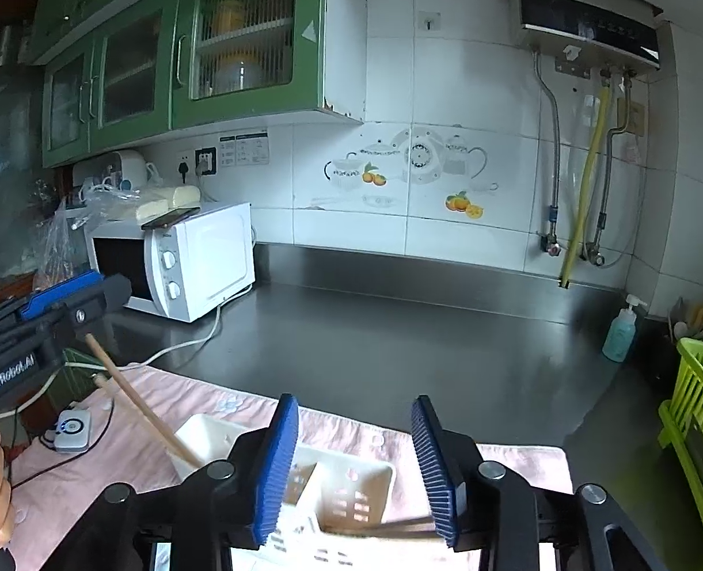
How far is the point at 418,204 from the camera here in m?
0.91

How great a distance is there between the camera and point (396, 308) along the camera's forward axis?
926 millimetres

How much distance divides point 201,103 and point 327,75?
279mm

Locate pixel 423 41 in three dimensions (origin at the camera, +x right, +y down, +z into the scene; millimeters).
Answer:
(185, -643, 753)

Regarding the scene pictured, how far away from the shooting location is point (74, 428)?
395mm

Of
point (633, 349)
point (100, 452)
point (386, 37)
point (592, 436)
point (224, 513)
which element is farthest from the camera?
point (386, 37)

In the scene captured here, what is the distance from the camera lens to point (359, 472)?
10.52 inches

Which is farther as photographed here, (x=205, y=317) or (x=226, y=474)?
(x=205, y=317)

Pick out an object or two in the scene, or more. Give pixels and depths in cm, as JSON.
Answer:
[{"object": "steel counter", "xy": [410, 339], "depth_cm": 77.6}]

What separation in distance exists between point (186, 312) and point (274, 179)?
0.47 metres

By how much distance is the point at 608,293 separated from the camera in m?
0.80

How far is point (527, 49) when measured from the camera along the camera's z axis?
0.66 meters

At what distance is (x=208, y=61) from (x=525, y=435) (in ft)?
3.29

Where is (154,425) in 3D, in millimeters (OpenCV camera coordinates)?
(-166, 114, 247)

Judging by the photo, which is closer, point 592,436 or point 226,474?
point 226,474

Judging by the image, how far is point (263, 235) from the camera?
42.07 inches

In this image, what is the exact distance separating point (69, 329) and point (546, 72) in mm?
1010

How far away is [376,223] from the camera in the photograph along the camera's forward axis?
3.159 feet
